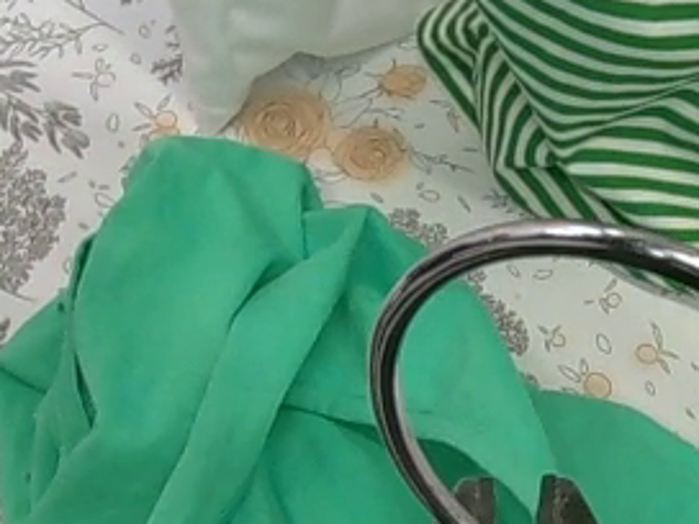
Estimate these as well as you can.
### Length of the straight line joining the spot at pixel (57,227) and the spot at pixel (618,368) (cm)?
approx 24 cm

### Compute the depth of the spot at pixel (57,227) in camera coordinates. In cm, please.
The depth is 45 cm.

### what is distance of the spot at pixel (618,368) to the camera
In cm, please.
Somewhere near 38 cm.

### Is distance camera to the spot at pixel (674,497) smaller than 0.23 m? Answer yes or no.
no

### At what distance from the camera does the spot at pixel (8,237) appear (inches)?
About 18 in.

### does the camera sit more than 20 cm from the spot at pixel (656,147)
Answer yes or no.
yes

